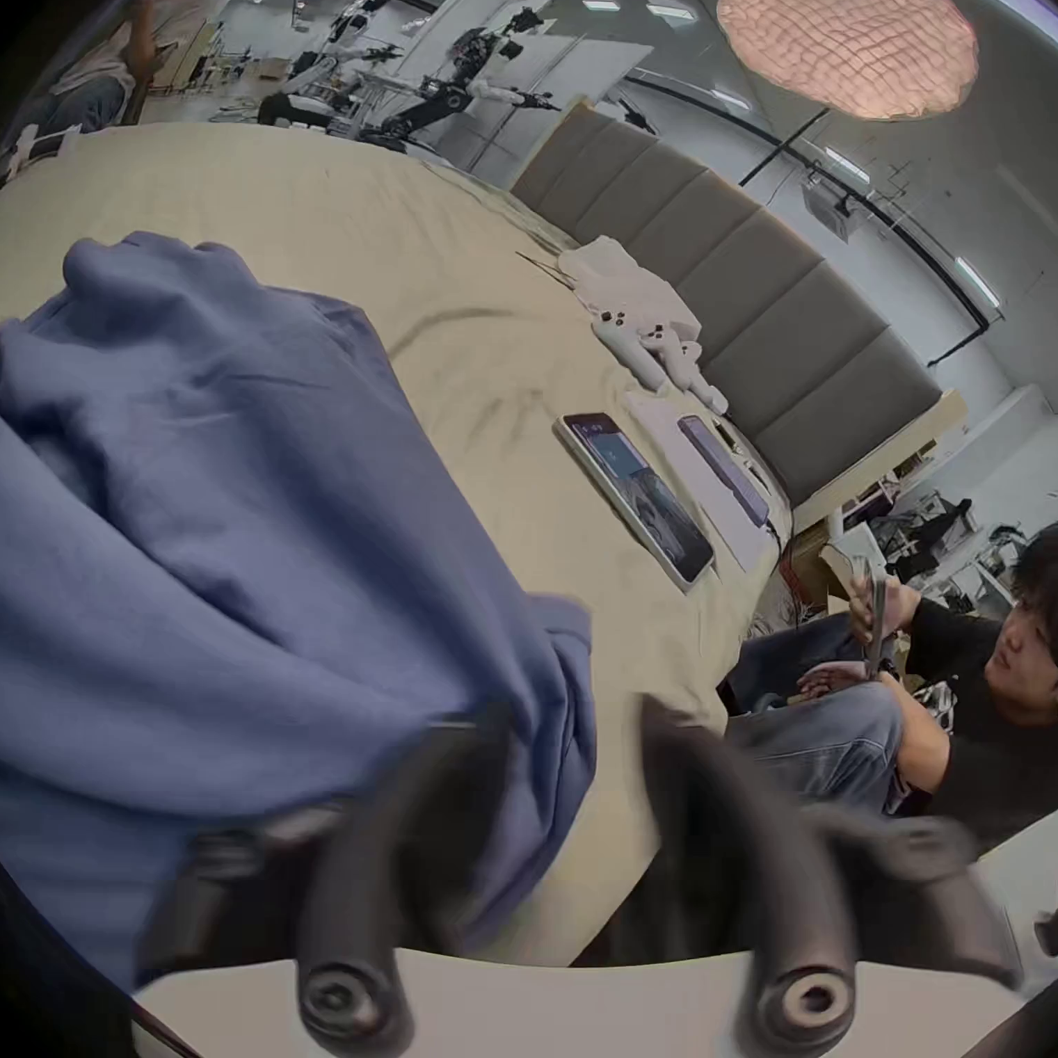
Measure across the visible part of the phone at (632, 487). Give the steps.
Actual span ≈ 15.2 cm
Opposite edges: (575, 414), (700, 574)
Span in the image = √((700 − 575)² + (574 − 414)²) = 203 px
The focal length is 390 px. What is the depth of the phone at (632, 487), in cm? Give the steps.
Depth = focal length × actual span / span in the image = 390 × 15.2 / 203 = 29.2 cm
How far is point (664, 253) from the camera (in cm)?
67.2
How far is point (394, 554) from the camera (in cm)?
12.4
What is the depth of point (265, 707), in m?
0.081
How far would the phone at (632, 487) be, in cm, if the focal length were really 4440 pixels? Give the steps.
Depth = focal length × actual span / span in the image = 4440 × 15.2 / 203 = 332.5 cm
